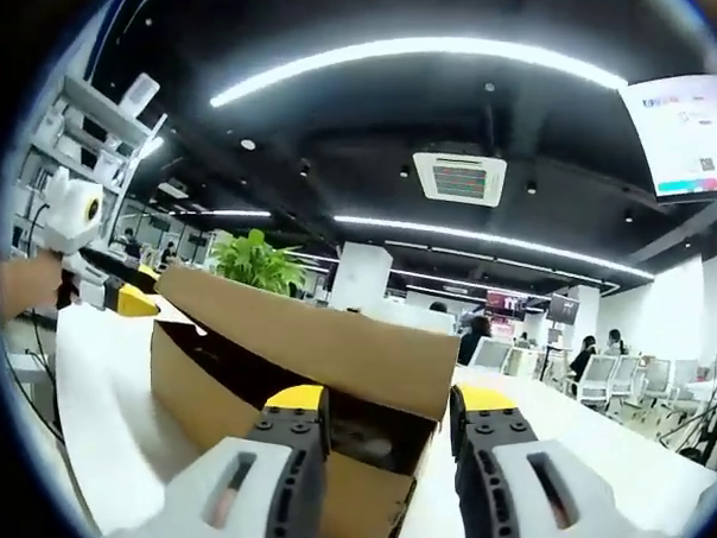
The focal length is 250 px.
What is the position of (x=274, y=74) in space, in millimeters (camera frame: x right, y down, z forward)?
(-770, -1674, 1578)

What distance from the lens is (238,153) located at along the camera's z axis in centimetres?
320.5

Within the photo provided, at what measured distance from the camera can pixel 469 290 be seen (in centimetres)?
497.6

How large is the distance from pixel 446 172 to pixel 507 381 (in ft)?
7.39

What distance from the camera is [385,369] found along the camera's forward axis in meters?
0.10

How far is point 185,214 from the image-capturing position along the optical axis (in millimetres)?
5008

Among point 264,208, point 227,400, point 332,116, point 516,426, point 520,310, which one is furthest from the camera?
point 264,208

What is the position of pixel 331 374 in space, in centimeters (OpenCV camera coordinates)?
(-1.3, 4.8, 10.7)

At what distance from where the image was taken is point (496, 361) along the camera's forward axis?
2.17 m

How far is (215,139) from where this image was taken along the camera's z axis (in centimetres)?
289.9

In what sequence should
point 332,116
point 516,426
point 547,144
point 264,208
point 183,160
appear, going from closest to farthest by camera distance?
point 516,426 → point 547,144 → point 332,116 → point 183,160 → point 264,208

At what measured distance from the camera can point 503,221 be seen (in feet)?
10.78

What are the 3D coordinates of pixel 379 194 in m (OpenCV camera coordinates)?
(0.299, -1.118, 3.609)

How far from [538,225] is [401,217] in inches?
89.07

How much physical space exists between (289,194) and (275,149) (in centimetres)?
123.9

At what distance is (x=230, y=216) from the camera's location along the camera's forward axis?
16.968 feet

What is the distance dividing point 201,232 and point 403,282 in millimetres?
4930

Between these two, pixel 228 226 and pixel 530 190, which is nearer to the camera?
pixel 530 190

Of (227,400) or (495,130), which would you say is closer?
(227,400)

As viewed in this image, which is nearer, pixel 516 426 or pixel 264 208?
pixel 516 426

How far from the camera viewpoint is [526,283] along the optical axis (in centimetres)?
469.5

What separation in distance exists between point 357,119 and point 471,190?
1514 mm

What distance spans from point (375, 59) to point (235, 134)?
7.237 ft
